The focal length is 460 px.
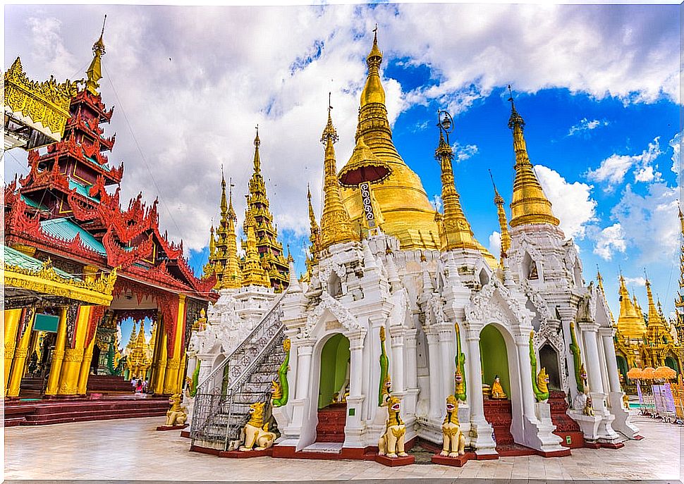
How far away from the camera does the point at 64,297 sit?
36.7ft

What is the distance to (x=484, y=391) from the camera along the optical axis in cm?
1019

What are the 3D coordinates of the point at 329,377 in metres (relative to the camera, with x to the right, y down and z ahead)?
(-0.29, 3.23, 10.84)

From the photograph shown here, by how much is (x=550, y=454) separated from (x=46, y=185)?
20.8m

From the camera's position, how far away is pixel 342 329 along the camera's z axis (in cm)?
922

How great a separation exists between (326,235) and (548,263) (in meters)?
5.89

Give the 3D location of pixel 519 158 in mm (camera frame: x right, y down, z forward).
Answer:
(5348, -2509, 13797)

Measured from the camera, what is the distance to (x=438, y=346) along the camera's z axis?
9.73 m

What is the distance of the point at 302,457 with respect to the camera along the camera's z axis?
827 centimetres

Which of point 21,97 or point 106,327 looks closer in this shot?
point 21,97

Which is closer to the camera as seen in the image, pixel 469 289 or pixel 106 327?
pixel 469 289

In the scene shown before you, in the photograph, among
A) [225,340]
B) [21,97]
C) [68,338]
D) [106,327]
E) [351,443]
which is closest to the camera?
[21,97]

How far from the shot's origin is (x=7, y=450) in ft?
29.0

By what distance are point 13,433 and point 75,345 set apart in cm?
662

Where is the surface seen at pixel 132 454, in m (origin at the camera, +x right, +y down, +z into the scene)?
(-4.02, 4.07, 8.77)

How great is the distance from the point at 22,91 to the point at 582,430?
38.9 feet

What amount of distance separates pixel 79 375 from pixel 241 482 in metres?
14.7

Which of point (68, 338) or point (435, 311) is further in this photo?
point (68, 338)

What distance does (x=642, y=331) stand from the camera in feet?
97.0

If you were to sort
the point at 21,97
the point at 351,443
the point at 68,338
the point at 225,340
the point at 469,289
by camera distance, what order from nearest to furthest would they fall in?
1. the point at 21,97
2. the point at 351,443
3. the point at 469,289
4. the point at 225,340
5. the point at 68,338

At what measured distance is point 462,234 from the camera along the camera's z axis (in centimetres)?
1102

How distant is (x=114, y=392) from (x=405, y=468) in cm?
2095

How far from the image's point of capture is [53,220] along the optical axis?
19.0 meters
